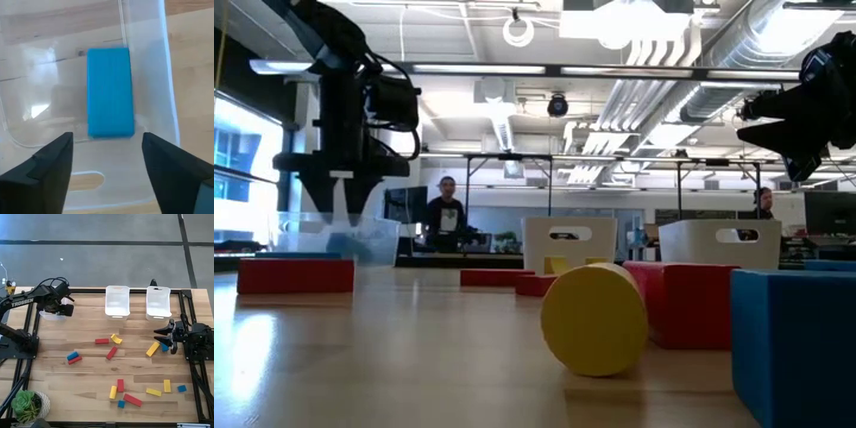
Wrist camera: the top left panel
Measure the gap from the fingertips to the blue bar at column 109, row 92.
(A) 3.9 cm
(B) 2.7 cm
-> (A)
